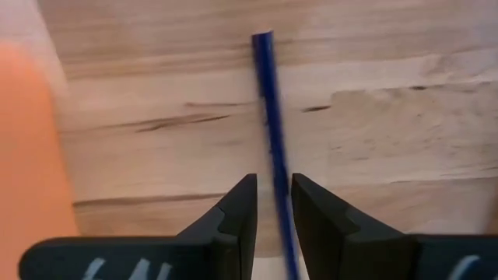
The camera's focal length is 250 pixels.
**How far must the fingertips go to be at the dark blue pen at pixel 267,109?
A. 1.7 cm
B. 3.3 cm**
B. 3.3 cm

